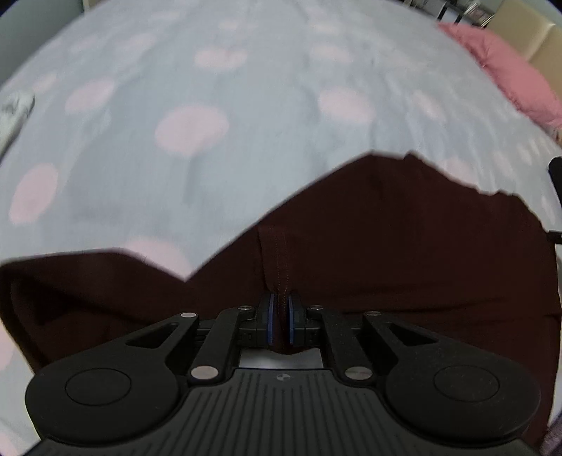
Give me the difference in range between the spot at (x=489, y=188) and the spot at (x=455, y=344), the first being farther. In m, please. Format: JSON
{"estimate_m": 0.227}

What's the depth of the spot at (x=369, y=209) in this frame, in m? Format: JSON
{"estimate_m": 0.210}

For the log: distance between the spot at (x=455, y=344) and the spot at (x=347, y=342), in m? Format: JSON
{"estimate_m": 0.036}

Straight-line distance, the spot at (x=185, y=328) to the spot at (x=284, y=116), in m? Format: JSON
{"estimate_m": 0.235}

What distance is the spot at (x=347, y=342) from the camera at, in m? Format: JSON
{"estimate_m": 0.076}

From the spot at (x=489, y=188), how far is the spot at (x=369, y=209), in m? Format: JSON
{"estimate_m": 0.245}

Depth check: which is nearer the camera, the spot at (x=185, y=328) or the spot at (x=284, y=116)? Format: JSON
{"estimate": "spot at (x=185, y=328)"}

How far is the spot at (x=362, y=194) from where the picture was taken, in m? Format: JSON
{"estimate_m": 0.217}

